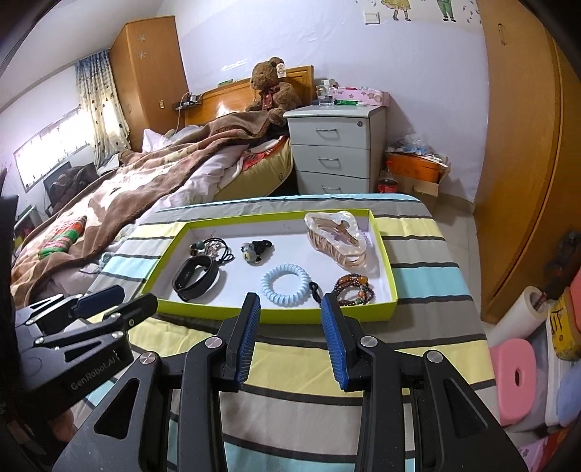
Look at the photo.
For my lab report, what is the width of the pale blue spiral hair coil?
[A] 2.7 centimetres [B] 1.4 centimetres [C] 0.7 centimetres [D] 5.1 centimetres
D
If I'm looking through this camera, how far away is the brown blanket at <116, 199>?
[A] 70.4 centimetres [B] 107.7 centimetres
A
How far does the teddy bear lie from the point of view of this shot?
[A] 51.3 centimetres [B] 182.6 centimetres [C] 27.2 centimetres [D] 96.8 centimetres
D
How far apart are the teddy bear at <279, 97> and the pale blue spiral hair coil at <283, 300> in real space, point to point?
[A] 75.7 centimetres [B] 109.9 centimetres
B
